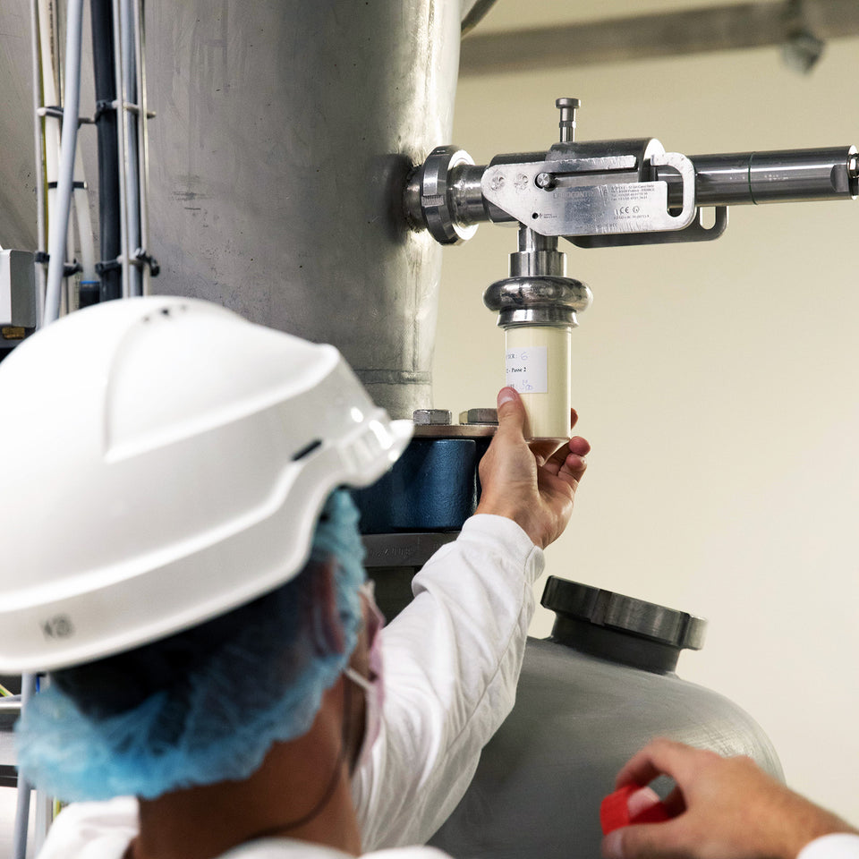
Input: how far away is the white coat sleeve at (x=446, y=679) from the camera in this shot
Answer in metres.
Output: 1.22 m
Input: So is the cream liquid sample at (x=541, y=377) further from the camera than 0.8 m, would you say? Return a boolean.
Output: True
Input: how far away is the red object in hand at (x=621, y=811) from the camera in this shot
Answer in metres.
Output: 1.15 m
